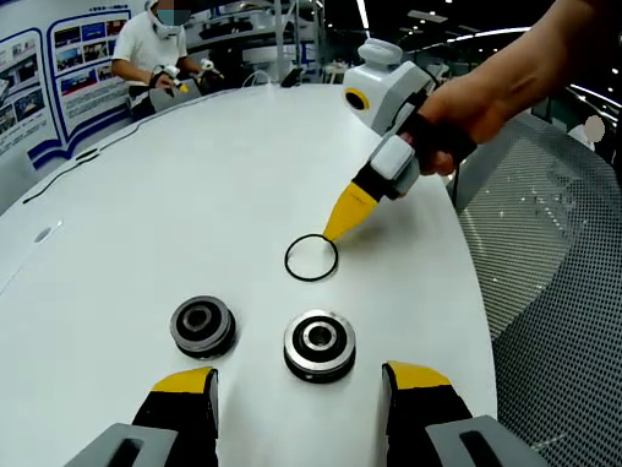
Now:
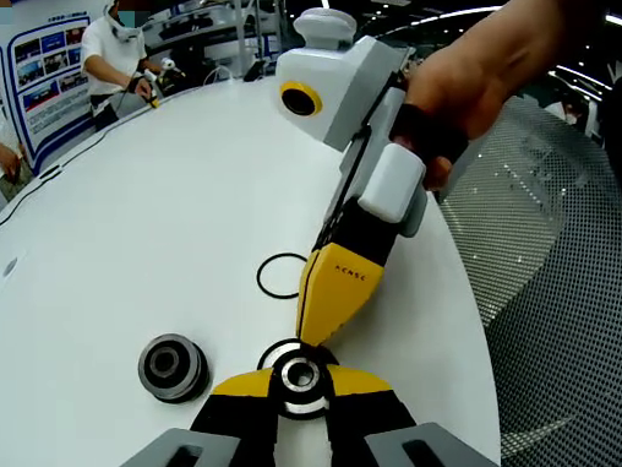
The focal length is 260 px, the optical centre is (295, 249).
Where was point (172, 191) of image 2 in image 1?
[211, 181]
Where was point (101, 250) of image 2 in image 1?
[139, 225]
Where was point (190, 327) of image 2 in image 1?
[222, 293]
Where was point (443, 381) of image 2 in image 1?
[446, 365]
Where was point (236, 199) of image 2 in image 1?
[272, 192]
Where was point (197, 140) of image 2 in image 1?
[236, 137]
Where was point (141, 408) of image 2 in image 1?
[166, 360]
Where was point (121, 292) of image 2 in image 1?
[158, 261]
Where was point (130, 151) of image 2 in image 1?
[169, 141]
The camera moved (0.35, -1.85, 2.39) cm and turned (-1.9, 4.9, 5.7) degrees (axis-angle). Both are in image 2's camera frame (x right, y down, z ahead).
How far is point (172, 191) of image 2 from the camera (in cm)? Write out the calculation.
Match in image 1: (211, 181)
Lens distortion: too large to triangulate
Depth ≈ 30.2 cm
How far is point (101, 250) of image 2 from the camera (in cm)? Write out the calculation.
Match in image 1: (139, 225)
Lens distortion: too large to triangulate
Depth ≈ 22.8 cm
